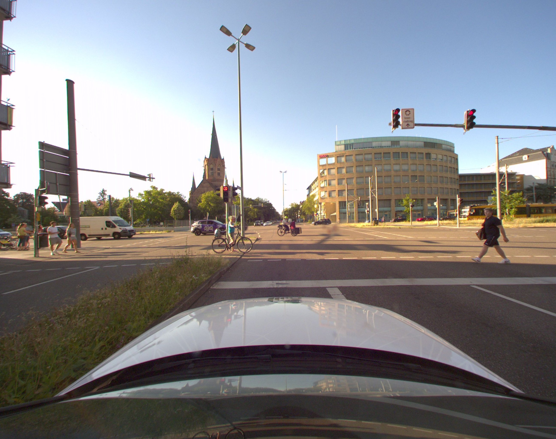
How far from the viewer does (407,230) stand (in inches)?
794

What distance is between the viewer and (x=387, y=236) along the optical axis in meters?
15.1

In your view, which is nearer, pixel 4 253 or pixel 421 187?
pixel 4 253

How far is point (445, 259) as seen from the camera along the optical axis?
7.17 metres

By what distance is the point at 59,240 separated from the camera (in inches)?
461

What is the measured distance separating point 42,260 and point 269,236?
42.2 ft

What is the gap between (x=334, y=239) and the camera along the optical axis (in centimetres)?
1341

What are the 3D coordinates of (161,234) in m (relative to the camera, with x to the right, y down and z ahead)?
(-15.56, 2.08, 26.96)

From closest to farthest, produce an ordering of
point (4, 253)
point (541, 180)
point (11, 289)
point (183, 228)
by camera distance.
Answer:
point (11, 289) → point (4, 253) → point (183, 228) → point (541, 180)

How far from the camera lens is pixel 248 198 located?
7883 centimetres

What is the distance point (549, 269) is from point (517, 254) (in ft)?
9.20

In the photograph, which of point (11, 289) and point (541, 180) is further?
point (541, 180)

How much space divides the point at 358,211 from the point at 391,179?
13484mm

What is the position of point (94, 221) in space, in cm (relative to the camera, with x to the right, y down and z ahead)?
(-1947, 37, 2166)

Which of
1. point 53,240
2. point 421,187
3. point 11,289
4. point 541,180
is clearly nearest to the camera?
point 11,289

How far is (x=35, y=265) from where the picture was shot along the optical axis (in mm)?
8770

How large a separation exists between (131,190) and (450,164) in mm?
100968

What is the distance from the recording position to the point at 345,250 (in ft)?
30.7

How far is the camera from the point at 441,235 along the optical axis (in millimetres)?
14733

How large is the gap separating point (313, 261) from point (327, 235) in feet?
32.2

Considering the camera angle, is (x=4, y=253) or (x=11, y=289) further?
(x=4, y=253)

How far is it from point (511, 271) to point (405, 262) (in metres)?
2.43

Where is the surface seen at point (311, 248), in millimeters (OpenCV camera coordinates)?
(1433, 1448, 10077)
